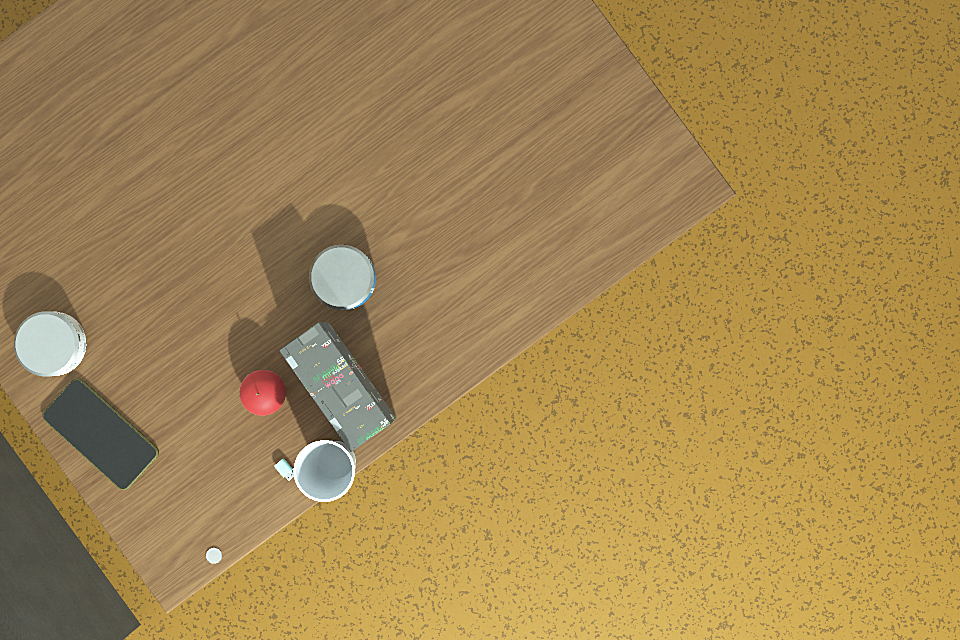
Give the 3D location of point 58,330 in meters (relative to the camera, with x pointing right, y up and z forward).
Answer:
(-0.547, -0.014, 1.403)

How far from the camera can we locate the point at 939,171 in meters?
2.056

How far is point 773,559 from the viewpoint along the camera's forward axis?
2047mm

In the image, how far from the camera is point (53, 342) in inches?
55.21

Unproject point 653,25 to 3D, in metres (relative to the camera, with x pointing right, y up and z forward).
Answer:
(0.331, 0.561, 2.060)

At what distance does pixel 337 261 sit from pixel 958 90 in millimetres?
1327

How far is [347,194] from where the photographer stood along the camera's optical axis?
4.722 feet

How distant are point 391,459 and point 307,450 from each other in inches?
28.23

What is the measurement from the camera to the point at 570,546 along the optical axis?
6.720 feet

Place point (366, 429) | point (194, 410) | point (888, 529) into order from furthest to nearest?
point (888, 529) → point (194, 410) → point (366, 429)

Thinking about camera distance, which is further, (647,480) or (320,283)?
(647,480)

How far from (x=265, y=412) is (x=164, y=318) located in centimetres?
19.3

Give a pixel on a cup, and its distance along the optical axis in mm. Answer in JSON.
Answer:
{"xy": [325, 470], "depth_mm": 1431}

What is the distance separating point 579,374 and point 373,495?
1.487 feet

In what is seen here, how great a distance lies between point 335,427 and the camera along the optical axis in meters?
1.343

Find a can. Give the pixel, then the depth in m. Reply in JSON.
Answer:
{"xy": [50, 343], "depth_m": 1.402}

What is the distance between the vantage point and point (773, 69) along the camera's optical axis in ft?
6.754

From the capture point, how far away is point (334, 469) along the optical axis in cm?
143.1
